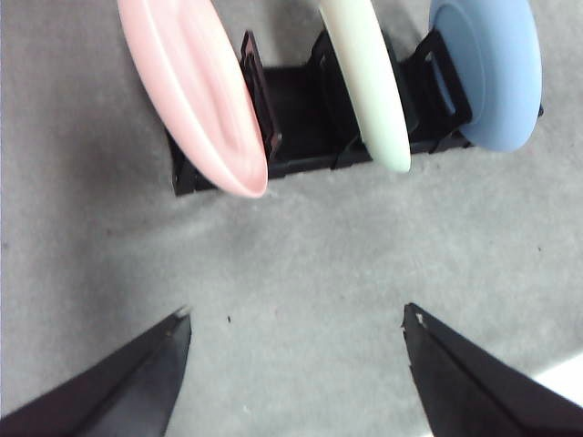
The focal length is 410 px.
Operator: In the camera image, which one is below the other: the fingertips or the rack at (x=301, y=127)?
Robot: In the camera image, the fingertips are below the rack at (x=301, y=127).
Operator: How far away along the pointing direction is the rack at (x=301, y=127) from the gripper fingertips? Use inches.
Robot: 12.8 in ahead.
